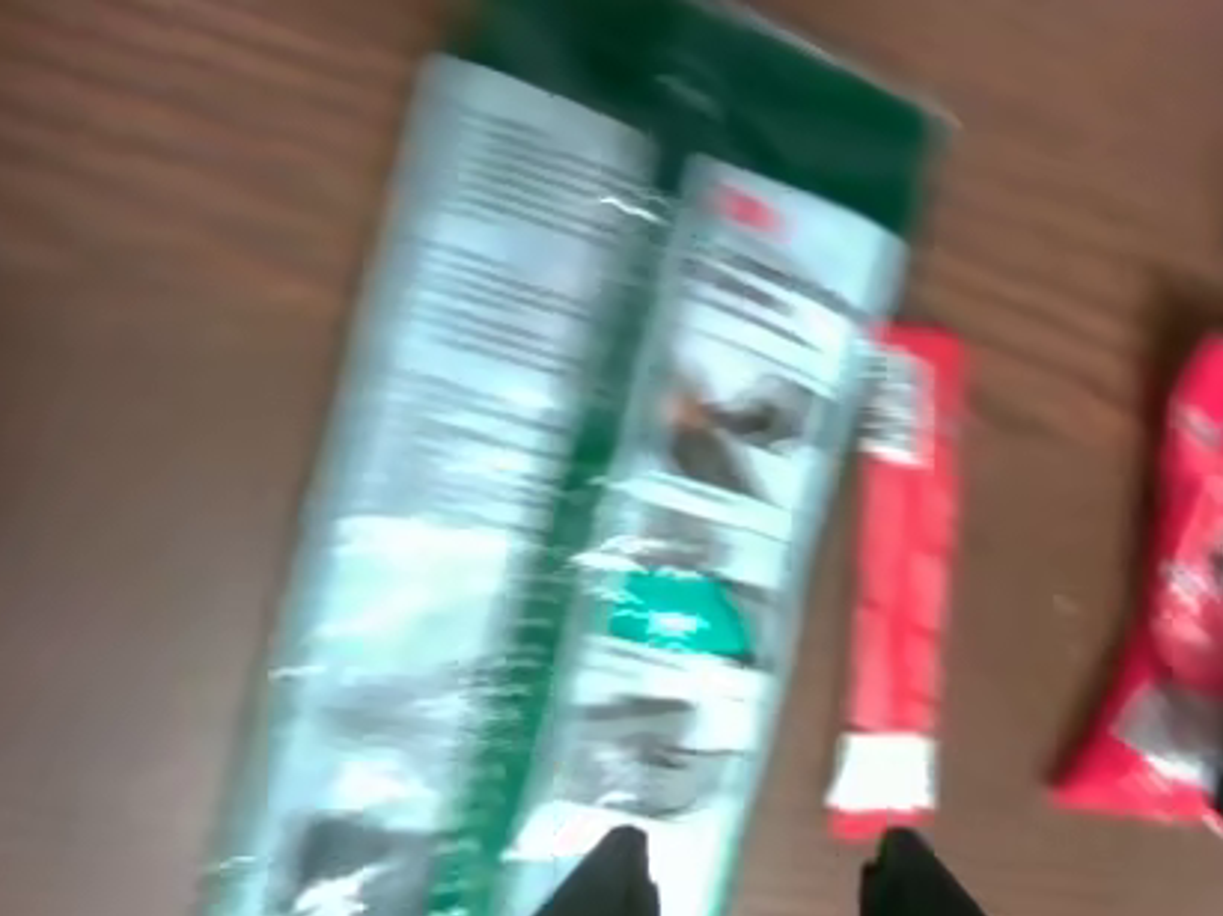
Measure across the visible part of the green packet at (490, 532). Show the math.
Real span ≈ 13.8 cm
Opposite edges: (314, 482), (798, 619)
Apparent span = √((798 - 314)² + (619 - 482)²) = 503 px
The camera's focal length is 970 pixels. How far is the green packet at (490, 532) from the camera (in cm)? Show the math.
Depth = focal length · real span / apparent span = 970 · 13.8 / 503 = 26.6 cm
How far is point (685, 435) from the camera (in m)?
0.261
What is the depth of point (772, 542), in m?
0.277
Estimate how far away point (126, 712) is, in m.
0.247
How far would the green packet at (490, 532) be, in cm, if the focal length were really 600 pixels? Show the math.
Depth = focal length · real span / apparent span = 600 · 13.8 / 503 = 16.5 cm
